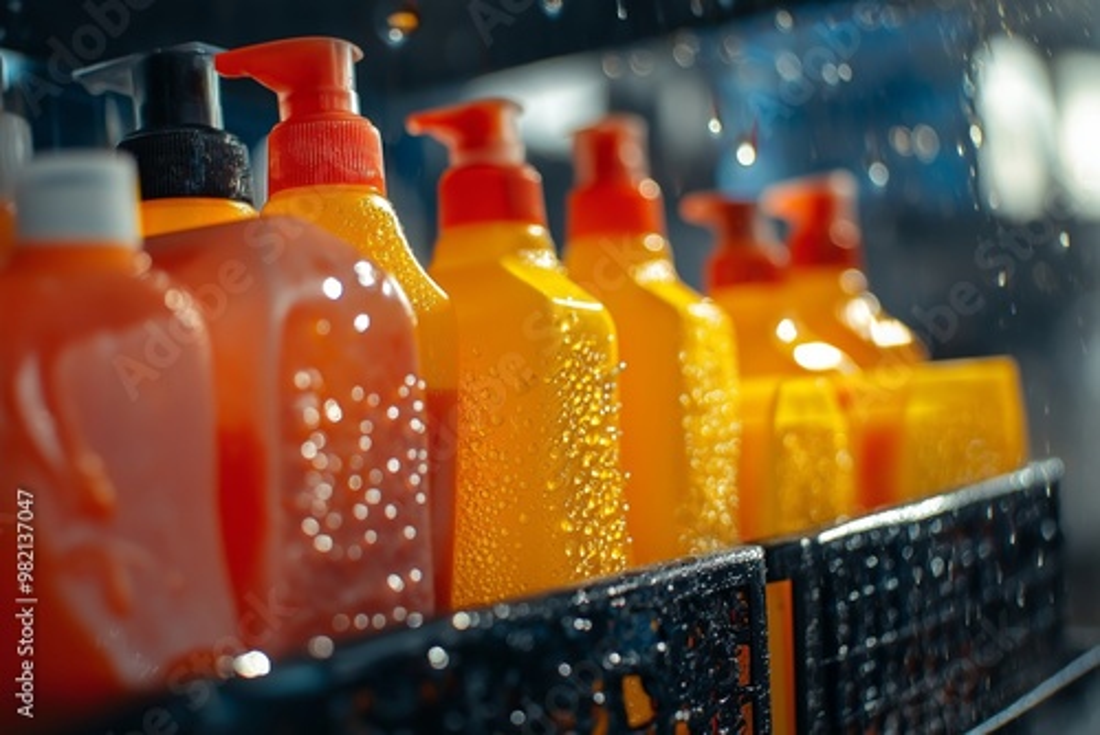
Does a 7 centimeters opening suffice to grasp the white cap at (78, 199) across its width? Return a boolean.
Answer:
true
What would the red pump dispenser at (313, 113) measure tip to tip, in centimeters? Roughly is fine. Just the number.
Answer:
6
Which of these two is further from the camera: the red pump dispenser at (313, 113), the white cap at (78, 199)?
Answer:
red pump dispenser
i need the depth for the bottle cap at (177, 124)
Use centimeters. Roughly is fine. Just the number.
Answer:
58
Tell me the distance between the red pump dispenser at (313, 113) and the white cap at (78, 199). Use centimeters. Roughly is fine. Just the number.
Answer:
13
